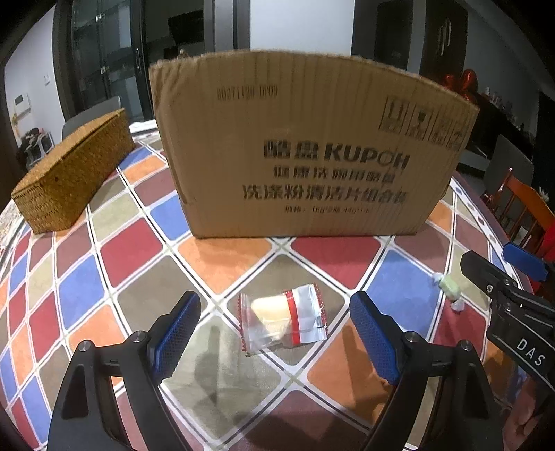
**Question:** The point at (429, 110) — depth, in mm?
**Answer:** The depth is 93 millimetres.

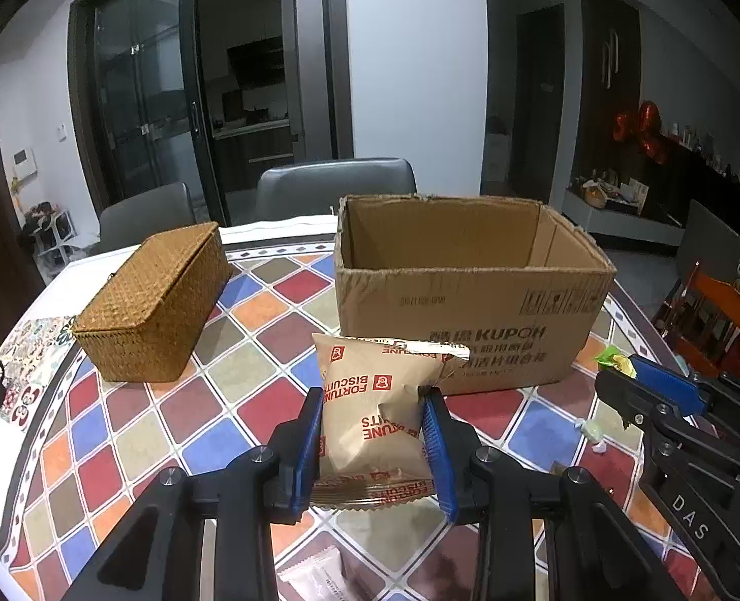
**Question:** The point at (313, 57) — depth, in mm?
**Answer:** The depth is 1093 millimetres.

